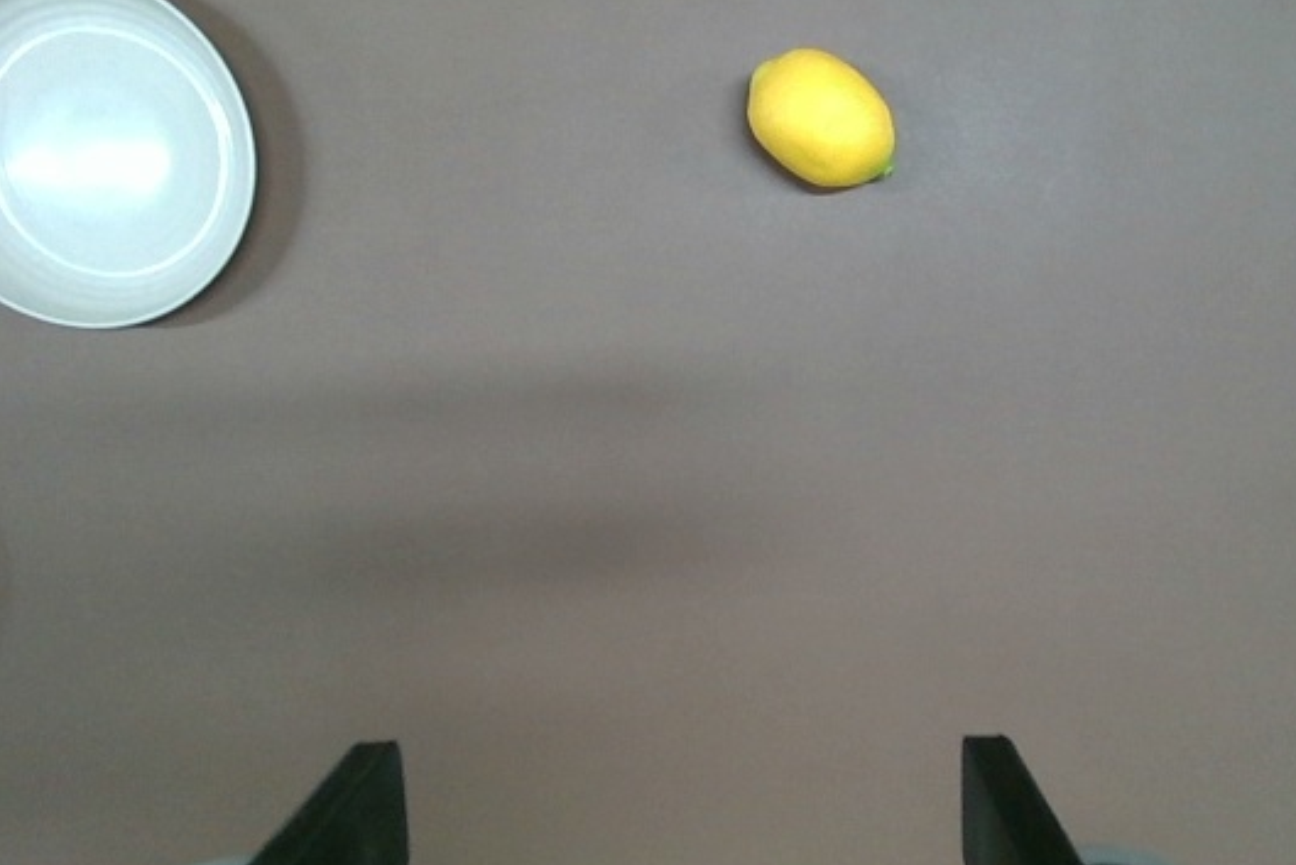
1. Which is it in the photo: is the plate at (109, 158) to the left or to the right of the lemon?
Left
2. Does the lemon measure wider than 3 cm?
Yes
